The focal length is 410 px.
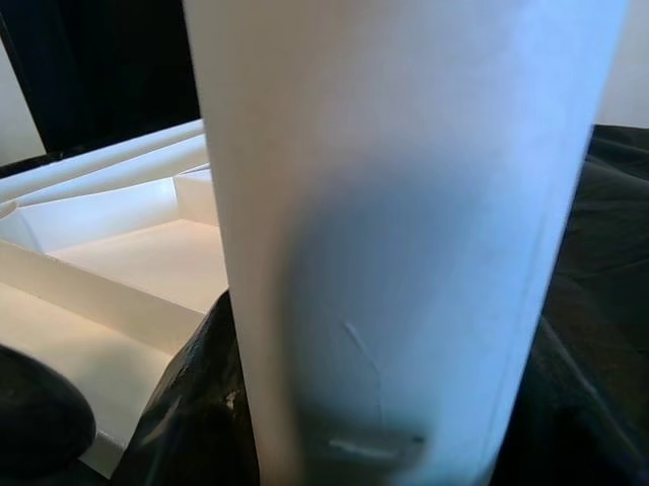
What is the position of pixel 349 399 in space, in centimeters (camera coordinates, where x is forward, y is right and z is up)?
(5.3, 0.4, -2.1)

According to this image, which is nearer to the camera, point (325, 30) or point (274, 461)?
point (325, 30)

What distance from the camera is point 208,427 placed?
56 mm

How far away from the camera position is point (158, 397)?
6.0cm

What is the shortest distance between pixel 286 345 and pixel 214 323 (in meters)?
0.020

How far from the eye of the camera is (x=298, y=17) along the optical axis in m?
0.042

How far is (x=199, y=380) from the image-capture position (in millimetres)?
59

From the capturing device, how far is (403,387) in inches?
2.05

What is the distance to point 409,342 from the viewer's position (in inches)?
2.01

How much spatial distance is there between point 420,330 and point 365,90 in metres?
0.029

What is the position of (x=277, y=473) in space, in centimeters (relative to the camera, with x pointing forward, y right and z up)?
(6.2, -0.7, -3.6)

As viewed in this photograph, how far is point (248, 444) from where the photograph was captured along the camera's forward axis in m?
0.062

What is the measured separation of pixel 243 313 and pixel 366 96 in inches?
1.31

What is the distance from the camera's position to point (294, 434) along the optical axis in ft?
0.190
